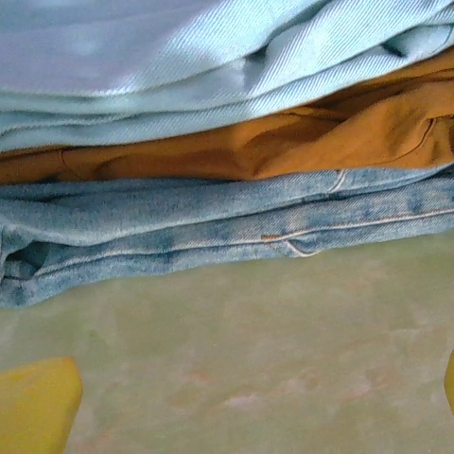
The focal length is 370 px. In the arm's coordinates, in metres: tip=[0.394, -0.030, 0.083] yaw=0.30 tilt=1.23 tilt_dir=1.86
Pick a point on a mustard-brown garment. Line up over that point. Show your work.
Mustard-brown garment: at (282, 142)
Going straight down, the gripper lands at: (261, 451)
Offset right in the picture ≈ 0.013 m
Offset up in the picture ≈ 0.124 m
Picture right, in the arm's axes = (cos(yaw), sin(yaw)) = (cos(0.30), sin(0.30)) = (0.955, 0.296)
Picture up, in the arm's axes = (-sin(yaw), cos(yaw)) = (-0.296, 0.955)
Move = offset right · picture right + offset up · picture up = 0.013 · (0.955, 0.296) + 0.124 · (-0.296, 0.955) = (-0.024, 0.122) m
New position = tip + move = (0.394, -0.030) + (-0.024, 0.122) = (0.370, 0.092) m
Distance to move = √((-0.024)² + 0.122²) = 0.124 m
Lined up already (within 0.02 m)? 0.124 ≥ 0.02, so no
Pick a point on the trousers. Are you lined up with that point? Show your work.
Trousers: at (140, 57)
Going straight down, the gripper lands at: (261, 451)
Offset right in the picture ≈ -0.048 m
Offset up in the picture ≈ 0.121 m
Picture right, in the arm's axes = (cos(yaw), sin(yaw)) = (cos(0.30), sin(0.30)) = (0.955, 0.296)
Picture up, in the arm's axes = (-sin(yaw), cos(yaw)) = (-0.296, 0.955)
Move = offset right · picture right + offset up · picture up = -0.048 · (0.955, 0.296) + 0.121 · (-0.296, 0.955) = (-0.082, 0.101) m
New position = tip + move = (0.394, -0.030) + (-0.082, 0.101) = (0.312, 0.071) m
Distance to move = √((-0.082)² + 0.101²) = 0.130 m
Lined up (within 0.02 m)? 0.130 ≥ 0.02, so no
